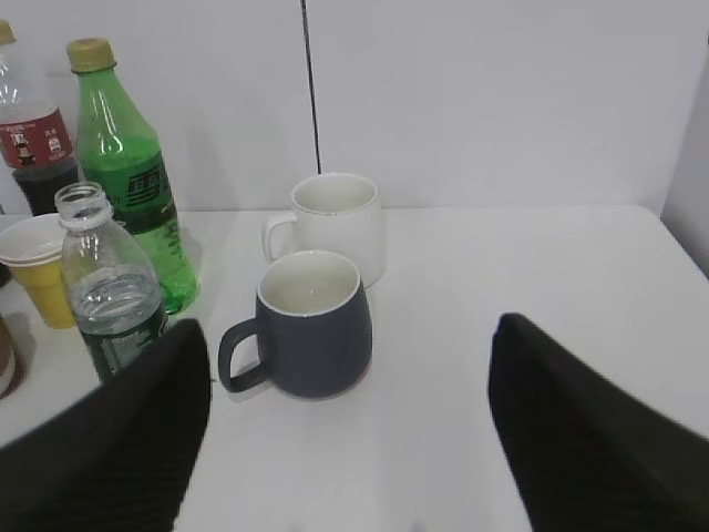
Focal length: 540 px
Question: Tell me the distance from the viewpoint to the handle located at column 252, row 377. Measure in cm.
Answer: 40.3 cm

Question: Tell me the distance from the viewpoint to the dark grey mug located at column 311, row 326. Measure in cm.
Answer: 36.8 cm

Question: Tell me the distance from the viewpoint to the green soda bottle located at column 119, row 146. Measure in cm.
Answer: 41.3 cm

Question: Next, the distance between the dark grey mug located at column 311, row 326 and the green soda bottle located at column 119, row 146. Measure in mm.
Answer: 202 mm

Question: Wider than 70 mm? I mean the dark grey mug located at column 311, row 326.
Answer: yes

